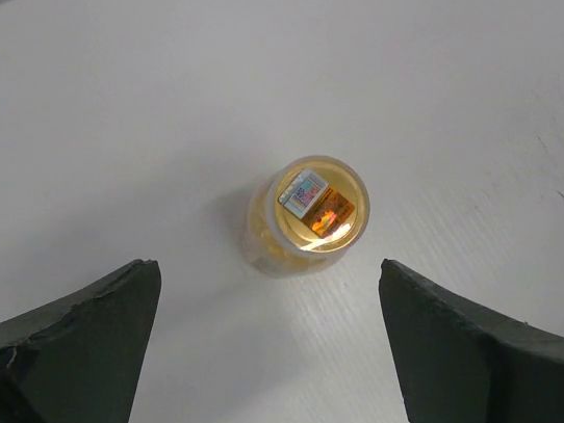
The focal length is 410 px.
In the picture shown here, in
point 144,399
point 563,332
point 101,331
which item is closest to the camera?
point 101,331

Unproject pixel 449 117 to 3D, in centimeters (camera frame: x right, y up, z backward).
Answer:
(11.2, 6.3, -27.9)

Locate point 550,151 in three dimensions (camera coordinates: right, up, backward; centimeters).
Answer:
(18.7, 4.2, -28.9)

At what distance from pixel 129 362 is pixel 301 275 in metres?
0.136

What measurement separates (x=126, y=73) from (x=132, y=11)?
0.139 ft

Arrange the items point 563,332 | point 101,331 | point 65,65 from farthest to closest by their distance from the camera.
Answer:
point 563,332 → point 65,65 → point 101,331

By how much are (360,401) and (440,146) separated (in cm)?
17.0

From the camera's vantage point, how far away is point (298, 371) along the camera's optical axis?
233 millimetres

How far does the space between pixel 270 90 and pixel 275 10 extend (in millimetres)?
58

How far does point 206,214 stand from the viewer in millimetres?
239

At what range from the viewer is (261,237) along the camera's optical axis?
0.180 metres

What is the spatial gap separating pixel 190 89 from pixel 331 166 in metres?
0.134

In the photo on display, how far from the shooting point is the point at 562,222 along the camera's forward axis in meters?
0.280

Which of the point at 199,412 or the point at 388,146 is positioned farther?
the point at 388,146

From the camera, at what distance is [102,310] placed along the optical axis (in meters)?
0.099

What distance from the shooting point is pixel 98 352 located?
0.097 m

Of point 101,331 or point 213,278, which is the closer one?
point 101,331

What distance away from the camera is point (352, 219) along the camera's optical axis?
0.155 m

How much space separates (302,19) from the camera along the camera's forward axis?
27.4 cm

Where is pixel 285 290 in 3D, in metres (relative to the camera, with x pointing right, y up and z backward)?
(0.002, -0.046, -0.239)

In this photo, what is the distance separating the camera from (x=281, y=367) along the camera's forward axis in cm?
23.1

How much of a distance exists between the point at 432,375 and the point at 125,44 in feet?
0.811

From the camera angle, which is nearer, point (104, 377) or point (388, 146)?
point (104, 377)
